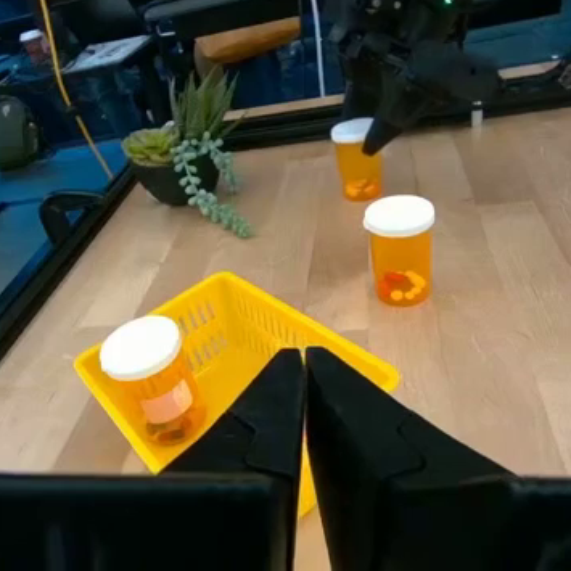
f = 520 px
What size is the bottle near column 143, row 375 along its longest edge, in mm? 74mm
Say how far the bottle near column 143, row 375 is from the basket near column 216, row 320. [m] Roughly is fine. 0.09m
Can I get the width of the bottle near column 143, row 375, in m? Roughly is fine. 0.04m
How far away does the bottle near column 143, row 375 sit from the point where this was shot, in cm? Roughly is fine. 27cm
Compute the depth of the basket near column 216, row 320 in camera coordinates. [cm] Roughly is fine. 35cm
